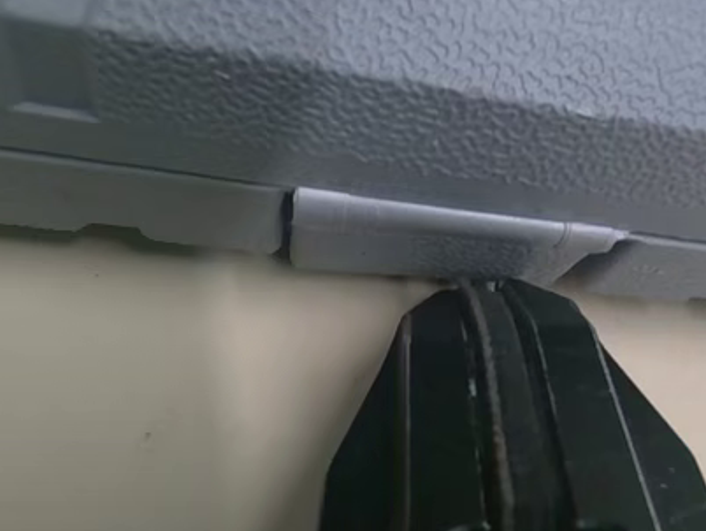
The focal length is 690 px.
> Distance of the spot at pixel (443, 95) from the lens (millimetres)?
61 mm.
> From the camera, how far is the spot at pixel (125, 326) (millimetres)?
91 mm.
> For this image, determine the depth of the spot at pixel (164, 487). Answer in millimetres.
83 mm.
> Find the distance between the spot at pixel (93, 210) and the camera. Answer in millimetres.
84 mm.
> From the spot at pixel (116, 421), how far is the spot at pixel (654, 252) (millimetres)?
69 mm.
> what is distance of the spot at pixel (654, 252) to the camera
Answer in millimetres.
81 mm.
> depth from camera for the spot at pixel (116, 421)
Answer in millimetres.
86 mm.
